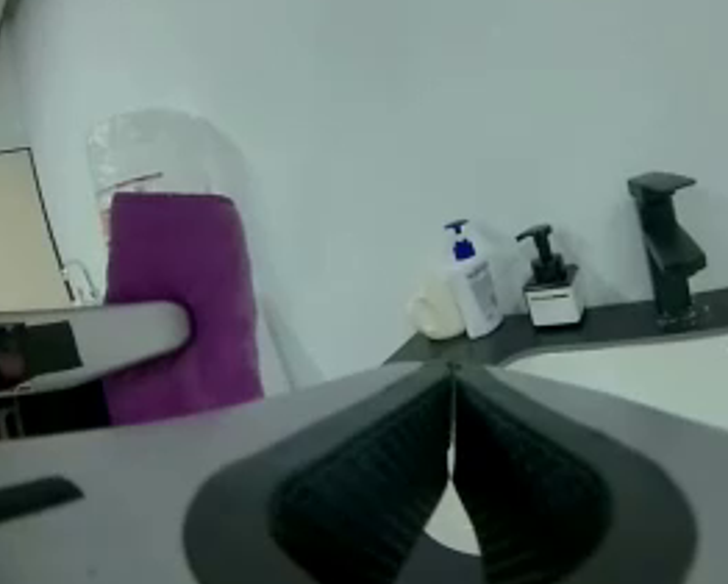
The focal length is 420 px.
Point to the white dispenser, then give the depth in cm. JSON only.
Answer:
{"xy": [473, 282], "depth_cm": 61.8}

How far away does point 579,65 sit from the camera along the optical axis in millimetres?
444

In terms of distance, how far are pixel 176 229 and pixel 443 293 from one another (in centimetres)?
49.0

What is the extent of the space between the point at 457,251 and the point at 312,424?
0.565 meters

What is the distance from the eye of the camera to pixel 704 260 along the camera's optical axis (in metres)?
0.323

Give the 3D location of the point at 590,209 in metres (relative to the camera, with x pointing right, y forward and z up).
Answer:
(0.313, 0.523, 0.101)

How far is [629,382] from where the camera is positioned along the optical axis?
0.469 m

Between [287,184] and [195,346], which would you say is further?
[287,184]

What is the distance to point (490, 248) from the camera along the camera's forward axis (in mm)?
643

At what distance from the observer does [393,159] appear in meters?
0.683

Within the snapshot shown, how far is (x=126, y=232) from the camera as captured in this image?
19.4cm

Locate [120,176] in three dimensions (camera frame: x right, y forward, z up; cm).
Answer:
(-55.2, 88.3, 22.5)

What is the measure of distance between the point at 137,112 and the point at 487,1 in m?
0.818

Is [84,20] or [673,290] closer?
[673,290]

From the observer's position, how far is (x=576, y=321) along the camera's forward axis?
1.804 ft

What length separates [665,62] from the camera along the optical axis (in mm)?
378

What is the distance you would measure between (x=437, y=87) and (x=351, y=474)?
24.23 inches

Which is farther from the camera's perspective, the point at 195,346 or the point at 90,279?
the point at 90,279
